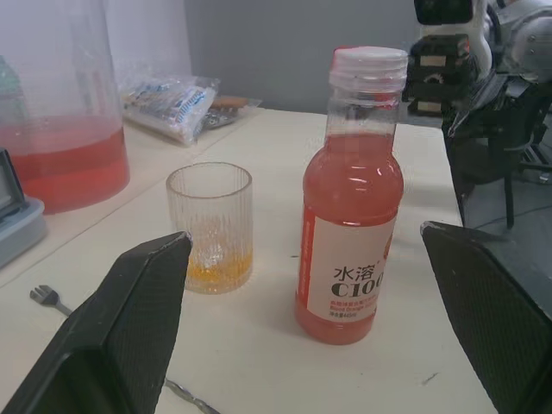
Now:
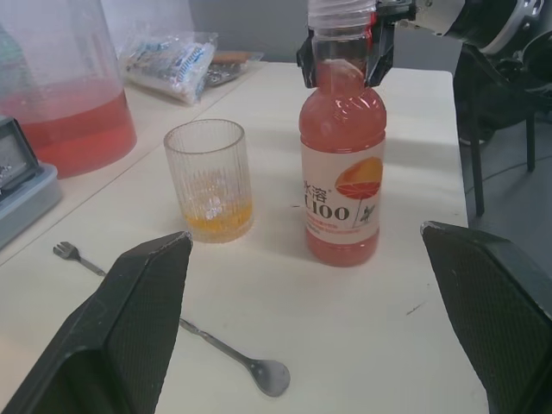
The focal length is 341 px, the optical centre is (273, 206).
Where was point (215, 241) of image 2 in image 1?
[211, 291]
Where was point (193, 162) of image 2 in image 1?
[197, 207]
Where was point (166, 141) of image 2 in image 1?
[168, 183]
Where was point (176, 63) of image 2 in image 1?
[176, 104]
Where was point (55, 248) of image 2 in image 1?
[32, 292]
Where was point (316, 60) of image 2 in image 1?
moved
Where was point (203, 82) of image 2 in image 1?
[201, 124]
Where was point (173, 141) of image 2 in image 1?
[176, 183]
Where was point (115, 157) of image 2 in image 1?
[106, 194]
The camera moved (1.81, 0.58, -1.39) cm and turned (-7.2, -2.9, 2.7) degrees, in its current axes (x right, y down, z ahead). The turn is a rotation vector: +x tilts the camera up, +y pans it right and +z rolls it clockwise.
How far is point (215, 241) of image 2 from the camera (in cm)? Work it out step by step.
Match in image 1: (211, 291)
Lens distortion: small
With the camera's turn undone = (211, 291) rotated by (7.2, 2.9, -2.7) degrees = (233, 249)
Shift in x = 233 - 215 = 18 px
Pixels from centre = 233 - 273 = -40 px
Depth = (focal length * move right - pixels from centre * move ahead) / shift = (341 * 1.81 - (-40) * (-1.39)) / 18 = (617.21 - 55.6) / 18 = 561.61 / 18 = 31.2 cm
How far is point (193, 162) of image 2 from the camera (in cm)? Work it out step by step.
Match in image 1: (197, 207)
Lens distortion: small
With the camera's turn undone = (197, 207) rotated by (7.2, 2.9, -2.7) degrees = (214, 167)
Shift in x = 214 - 193 = 21 px
Pixels from centre = 214 - 273 = -59 px
Depth = (focal length * move right - pixels from centre * move ahead) / shift = (341 * 1.81 - (-59) * (-1.39)) / 21 = (617.21 - 82.01) / 21 = 535.2 / 21 = 25.5 cm
